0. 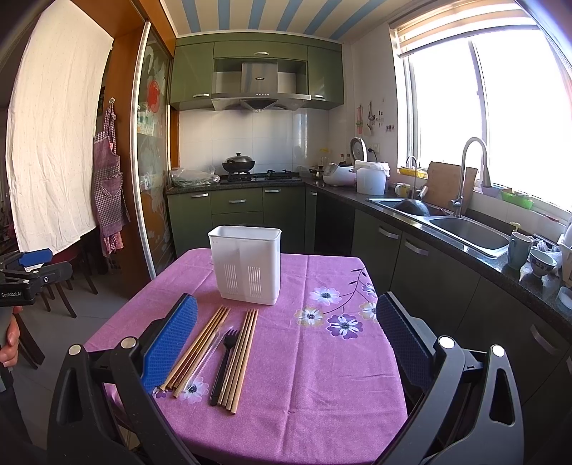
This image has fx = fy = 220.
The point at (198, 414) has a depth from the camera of 0.213 metres.
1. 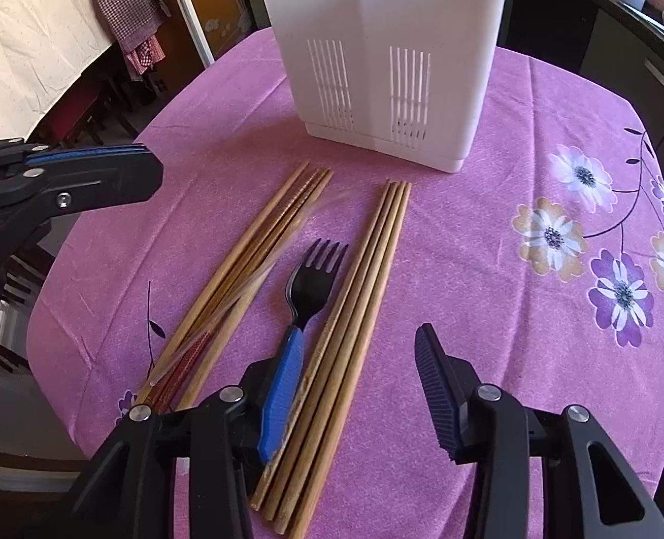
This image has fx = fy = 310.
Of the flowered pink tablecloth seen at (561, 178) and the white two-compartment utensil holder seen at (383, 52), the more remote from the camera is the flowered pink tablecloth.
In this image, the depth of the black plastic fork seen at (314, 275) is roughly 0.191 metres.
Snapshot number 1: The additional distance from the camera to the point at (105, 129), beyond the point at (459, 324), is 1.574 metres.
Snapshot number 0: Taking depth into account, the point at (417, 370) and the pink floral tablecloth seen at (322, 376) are 0.280 metres apart.
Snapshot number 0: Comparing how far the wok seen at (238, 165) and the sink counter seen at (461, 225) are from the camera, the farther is the wok.
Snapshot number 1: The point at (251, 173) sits 0.240 metres from the camera.
